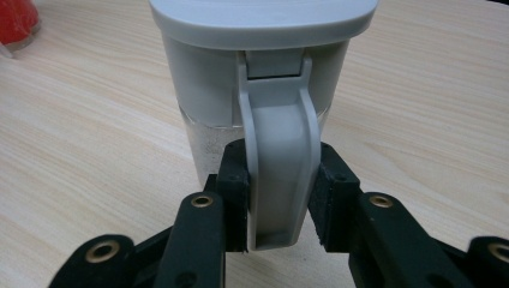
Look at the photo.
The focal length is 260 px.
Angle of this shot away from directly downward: 39 degrees
